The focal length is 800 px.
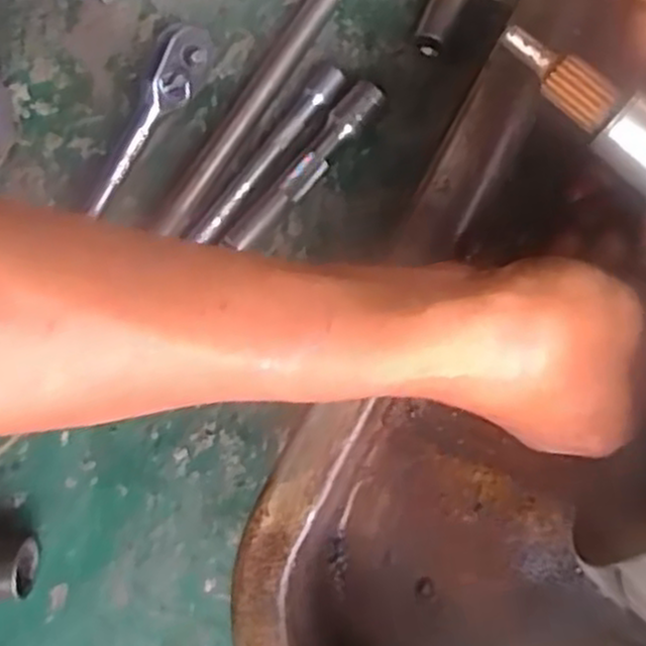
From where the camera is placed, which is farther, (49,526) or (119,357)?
(49,526)

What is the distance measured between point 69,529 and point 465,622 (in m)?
0.190

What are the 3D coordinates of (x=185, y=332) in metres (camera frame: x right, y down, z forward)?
(-0.037, 0.002, 0.217)

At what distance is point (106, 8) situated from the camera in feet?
1.409

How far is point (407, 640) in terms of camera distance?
0.365 m

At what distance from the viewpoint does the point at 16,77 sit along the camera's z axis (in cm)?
42.6

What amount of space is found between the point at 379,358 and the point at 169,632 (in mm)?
215

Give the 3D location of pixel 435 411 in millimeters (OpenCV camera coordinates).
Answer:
(55, 42, 389)

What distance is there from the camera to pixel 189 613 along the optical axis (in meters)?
0.382

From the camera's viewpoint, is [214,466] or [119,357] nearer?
[119,357]

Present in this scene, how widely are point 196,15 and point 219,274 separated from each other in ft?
0.829

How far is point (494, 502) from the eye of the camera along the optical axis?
0.382 m

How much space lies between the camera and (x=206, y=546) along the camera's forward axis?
0.386 m

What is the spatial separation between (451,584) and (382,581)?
3.3 centimetres

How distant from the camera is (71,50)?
0.429 meters

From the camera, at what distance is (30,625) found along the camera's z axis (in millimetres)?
388

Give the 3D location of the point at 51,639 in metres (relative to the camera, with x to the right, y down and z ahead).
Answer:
(-0.124, 0.144, 0.386)

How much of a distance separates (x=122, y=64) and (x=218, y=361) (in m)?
0.268

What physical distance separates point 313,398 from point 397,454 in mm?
160

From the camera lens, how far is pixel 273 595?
28.2cm

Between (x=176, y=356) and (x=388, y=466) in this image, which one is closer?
(x=176, y=356)
